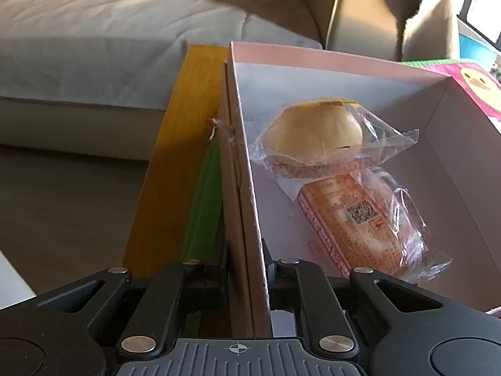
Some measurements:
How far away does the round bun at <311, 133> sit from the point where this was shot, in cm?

18.9cm.

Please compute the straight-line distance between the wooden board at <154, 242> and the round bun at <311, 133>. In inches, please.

4.4in.

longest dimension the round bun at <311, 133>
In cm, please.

6.0cm.

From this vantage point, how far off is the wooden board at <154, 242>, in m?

0.191m.

